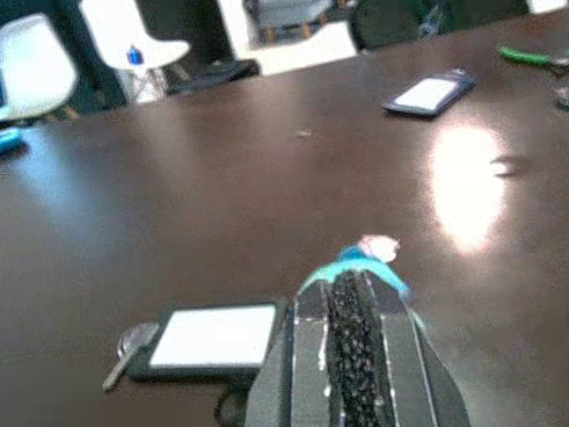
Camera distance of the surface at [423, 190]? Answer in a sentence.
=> The surface at [423, 190] lies at roughly 39.0 cm from the camera.
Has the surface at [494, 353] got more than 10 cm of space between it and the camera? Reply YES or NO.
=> YES
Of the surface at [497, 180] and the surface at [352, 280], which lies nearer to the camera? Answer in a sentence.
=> Between the surface at [497, 180] and the surface at [352, 280], the one closer to the camera is the surface at [352, 280].
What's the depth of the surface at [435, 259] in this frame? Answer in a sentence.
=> The scene depth at the surface at [435, 259] is 31.7 cm.
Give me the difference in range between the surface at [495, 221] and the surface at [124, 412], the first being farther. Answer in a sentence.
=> The distance from the camera to the surface at [495, 221] exceeds that to the surface at [124, 412] by 6.3 cm.
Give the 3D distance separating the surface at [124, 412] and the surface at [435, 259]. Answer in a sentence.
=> The distance separating the surface at [124, 412] and the surface at [435, 259] is roughly 21.8 cm.
